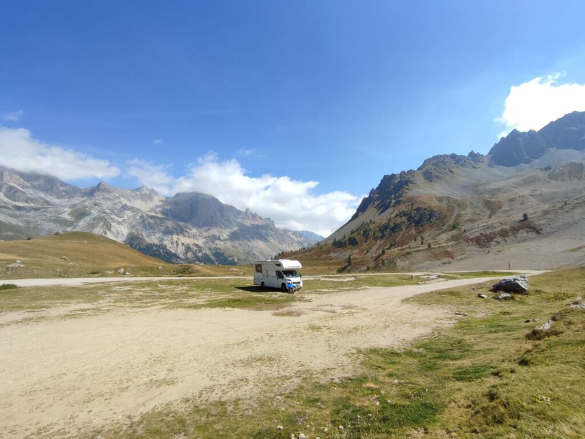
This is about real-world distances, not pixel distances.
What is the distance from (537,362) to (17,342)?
79.8 ft

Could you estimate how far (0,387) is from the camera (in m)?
10.9

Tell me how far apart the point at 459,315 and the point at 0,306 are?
40010mm

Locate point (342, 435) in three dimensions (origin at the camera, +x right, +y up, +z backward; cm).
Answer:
(127, -550, -725)

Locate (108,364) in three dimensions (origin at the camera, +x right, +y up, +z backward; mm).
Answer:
(-8403, -6639, -13047)

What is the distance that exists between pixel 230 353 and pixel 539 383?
39.8 feet

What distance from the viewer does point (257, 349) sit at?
49.1 ft

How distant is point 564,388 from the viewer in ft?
22.2

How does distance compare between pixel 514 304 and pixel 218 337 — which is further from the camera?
pixel 514 304

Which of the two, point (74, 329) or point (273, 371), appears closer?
point (273, 371)

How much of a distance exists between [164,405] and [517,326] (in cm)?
1824

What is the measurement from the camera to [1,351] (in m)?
14.6

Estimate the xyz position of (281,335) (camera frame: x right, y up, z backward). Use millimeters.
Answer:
(-687, -7155, -17594)

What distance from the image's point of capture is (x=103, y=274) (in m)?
61.1

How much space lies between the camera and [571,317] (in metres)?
12.0

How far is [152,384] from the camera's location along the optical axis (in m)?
11.0

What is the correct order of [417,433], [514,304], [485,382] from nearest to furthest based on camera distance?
[417,433] < [485,382] < [514,304]

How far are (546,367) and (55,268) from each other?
8006 cm

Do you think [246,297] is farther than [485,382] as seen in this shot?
Yes

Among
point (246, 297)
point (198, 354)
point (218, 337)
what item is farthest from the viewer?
point (246, 297)

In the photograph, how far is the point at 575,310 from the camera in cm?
1269

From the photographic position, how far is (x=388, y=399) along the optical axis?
8938 millimetres

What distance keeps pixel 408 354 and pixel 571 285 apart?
34.3 m
